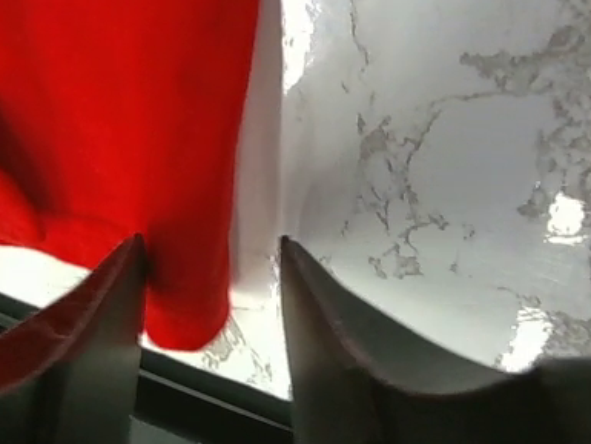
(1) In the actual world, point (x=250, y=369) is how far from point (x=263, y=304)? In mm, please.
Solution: 27mm
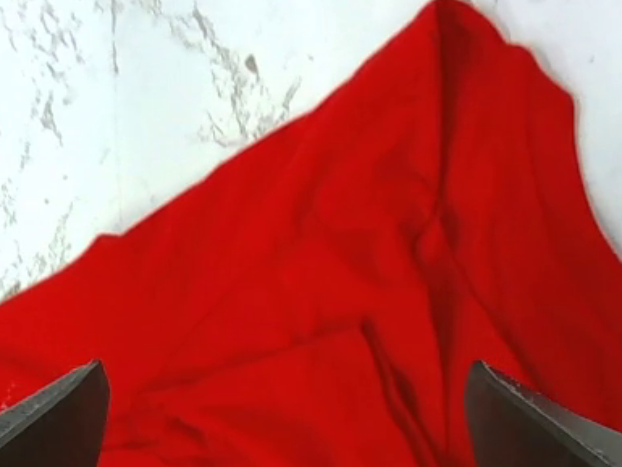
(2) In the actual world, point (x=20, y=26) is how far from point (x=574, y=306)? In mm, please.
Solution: 490mm
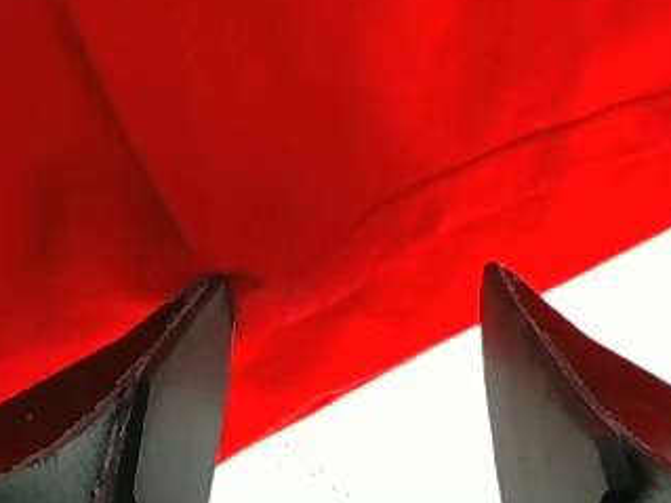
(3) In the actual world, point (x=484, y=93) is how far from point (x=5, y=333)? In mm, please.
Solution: 104mm
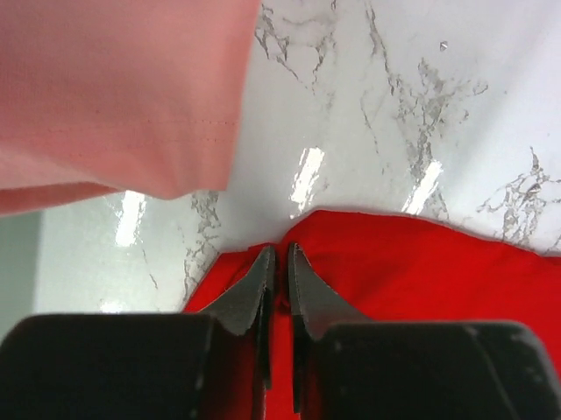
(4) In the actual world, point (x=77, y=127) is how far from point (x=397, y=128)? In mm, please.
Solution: 113mm
